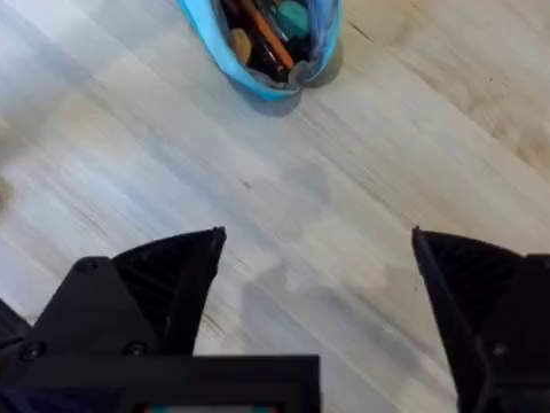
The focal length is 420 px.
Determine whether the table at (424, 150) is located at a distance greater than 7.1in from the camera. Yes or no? yes
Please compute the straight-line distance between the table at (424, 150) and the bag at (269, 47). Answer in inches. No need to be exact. The straight-line distance between the table at (424, 150) and the bag at (269, 47) is 8in.
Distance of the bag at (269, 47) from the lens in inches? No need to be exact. As far as I can tell, the bag at (269, 47) is 17in from the camera.
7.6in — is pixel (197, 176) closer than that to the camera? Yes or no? no
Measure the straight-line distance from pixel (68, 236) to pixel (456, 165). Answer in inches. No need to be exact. Between pixel (68, 236) and pixel (456, 165), the distance is 16in.
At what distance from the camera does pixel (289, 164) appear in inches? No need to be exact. Pixel (289, 164) appears at a camera distance of 17in.
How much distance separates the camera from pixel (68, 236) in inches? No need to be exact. The camera is separated from pixel (68, 236) by 17in.
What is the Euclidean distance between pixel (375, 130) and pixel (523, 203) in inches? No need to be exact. The distance from pixel (375, 130) to pixel (523, 203) is 7in.
